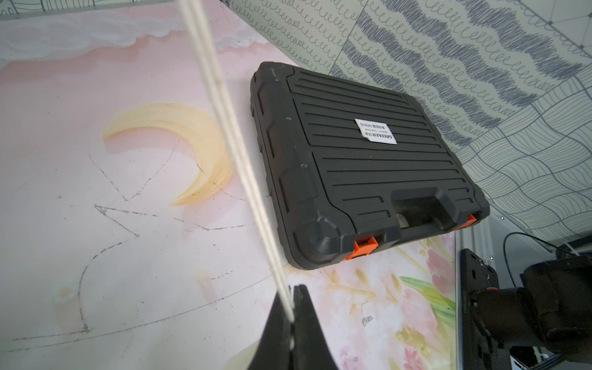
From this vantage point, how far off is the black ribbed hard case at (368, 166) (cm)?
Looks like 27.2 cm.
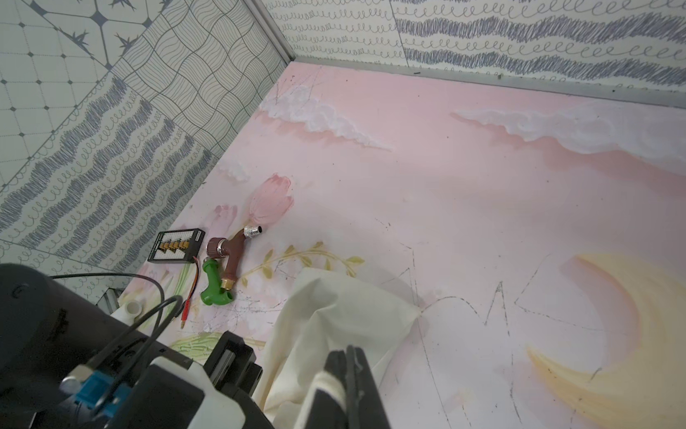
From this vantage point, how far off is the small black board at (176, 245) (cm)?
Looks like 60.5 cm.
